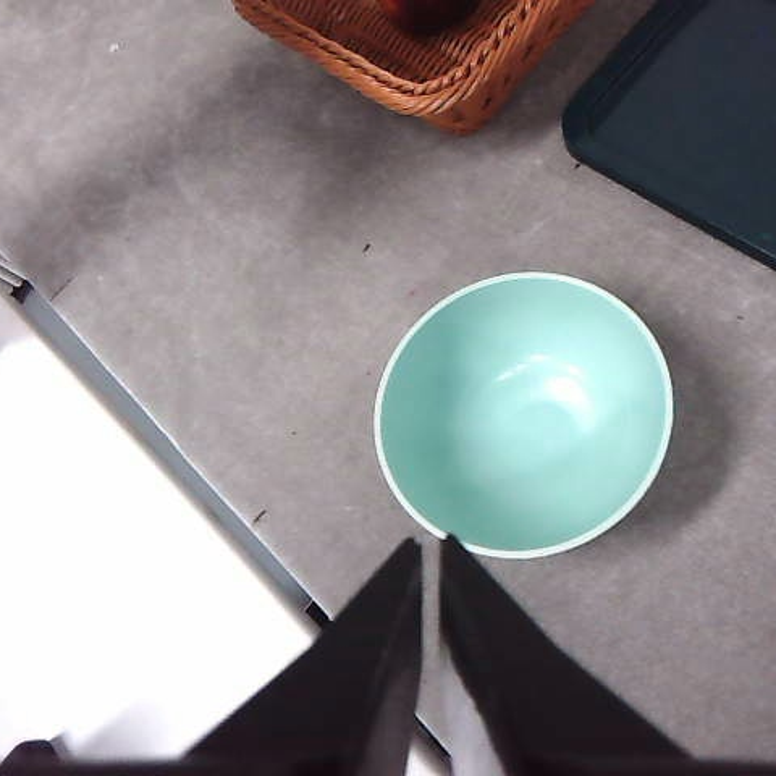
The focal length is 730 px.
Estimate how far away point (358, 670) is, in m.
0.080
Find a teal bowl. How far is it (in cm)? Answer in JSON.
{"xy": [522, 404], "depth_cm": 35.0}
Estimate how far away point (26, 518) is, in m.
0.417
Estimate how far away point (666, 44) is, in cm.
39.2
